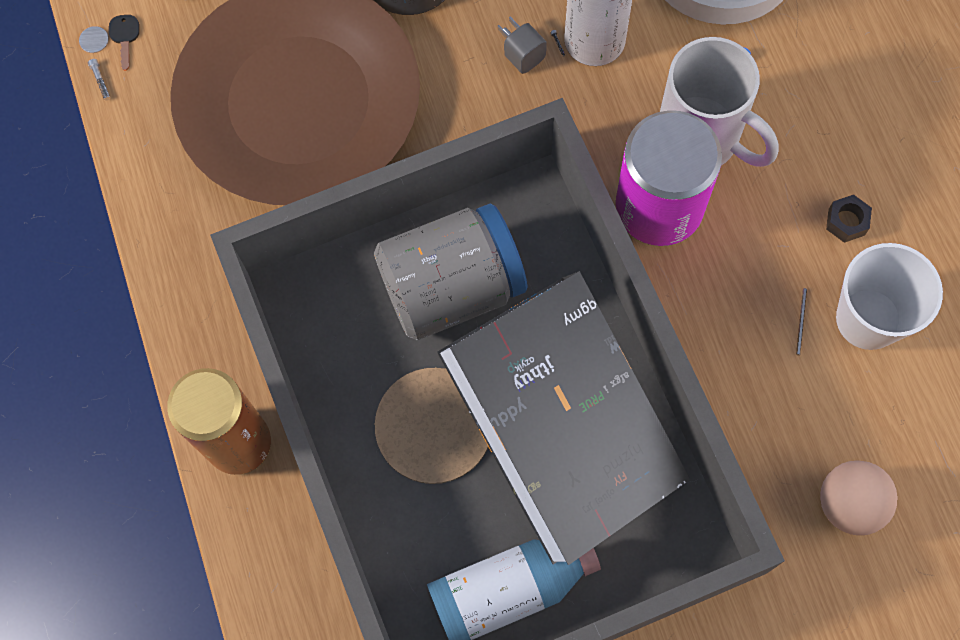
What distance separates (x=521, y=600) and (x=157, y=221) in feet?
1.456

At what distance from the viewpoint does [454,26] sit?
1.216 metres

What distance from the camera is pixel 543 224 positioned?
45.48 inches

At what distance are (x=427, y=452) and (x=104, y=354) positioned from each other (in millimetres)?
1025

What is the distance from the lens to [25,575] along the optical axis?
189.8cm

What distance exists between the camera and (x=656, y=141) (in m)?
1.059

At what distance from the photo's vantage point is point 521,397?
39.54 inches

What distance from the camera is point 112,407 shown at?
196.6cm

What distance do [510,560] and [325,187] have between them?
349 mm

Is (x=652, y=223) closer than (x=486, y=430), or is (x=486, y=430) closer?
(x=486, y=430)

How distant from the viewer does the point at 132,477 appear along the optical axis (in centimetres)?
193.6

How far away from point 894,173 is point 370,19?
1.526ft

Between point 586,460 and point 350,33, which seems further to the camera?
point 350,33

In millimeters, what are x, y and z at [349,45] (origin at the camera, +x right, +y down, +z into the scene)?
(-114, -239, 1205)

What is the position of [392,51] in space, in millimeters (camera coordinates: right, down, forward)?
(-75, -231, 1191)

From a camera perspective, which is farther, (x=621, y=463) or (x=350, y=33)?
(x=350, y=33)

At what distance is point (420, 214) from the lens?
1160 mm
